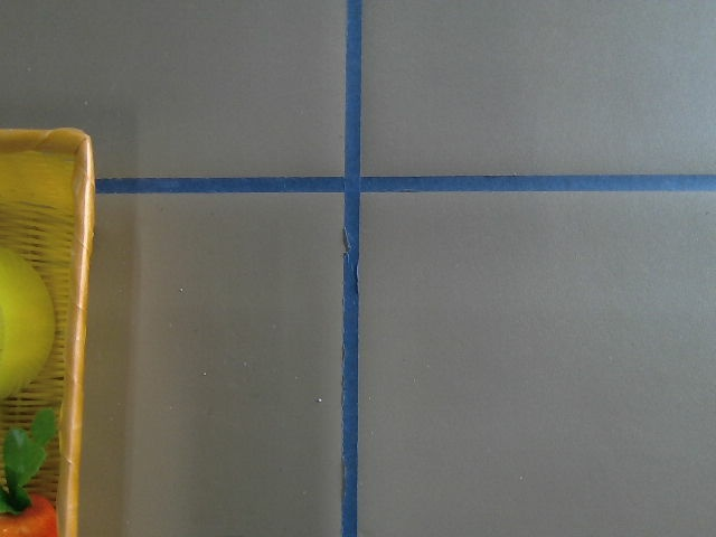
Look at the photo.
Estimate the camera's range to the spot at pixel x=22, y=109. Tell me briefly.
Estimated at 35.2 centimetres.
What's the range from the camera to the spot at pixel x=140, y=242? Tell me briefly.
Roughly 34.4 centimetres from the viewpoint.
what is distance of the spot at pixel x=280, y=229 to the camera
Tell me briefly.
The spot at pixel x=280, y=229 sits about 34.0 centimetres away.
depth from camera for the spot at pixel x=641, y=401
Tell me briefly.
Close to 32.5 centimetres.
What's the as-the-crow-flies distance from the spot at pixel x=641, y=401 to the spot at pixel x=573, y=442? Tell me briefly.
They're about 5.0 centimetres apart.
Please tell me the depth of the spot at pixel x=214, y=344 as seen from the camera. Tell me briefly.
Looks like 34.1 centimetres.
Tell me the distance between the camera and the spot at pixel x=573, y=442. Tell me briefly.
Somewhere near 32.7 centimetres.
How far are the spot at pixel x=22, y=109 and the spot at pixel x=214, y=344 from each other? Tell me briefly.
Estimated: 20.8 centimetres.
